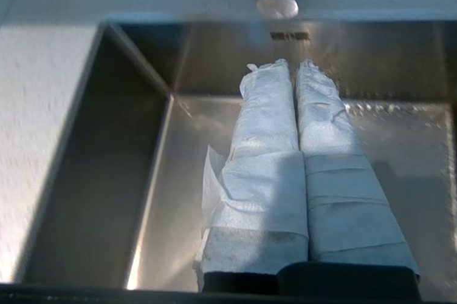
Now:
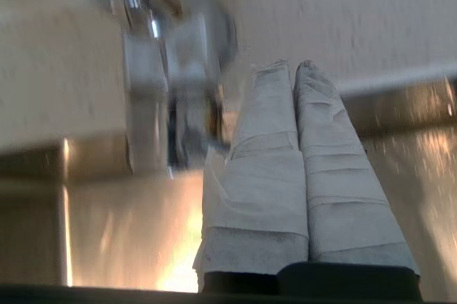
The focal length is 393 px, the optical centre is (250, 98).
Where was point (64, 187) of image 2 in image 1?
[172, 95]
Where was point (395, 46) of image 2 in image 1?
out of view
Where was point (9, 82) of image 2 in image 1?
out of view
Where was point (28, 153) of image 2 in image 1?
[187, 26]
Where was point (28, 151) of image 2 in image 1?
[188, 24]
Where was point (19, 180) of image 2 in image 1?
[158, 68]
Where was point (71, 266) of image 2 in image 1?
[164, 143]
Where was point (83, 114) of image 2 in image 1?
[223, 6]
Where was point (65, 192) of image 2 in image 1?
[174, 97]
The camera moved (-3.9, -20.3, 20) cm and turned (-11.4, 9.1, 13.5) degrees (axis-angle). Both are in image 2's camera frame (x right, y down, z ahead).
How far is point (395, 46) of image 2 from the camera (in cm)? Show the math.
Match in image 1: out of view, so can't triangulate
Depth by eye ≈ 24.0 cm
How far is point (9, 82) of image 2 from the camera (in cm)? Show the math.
Match in image 1: out of view, so can't triangulate
Depth by eye ≈ 26.3 cm
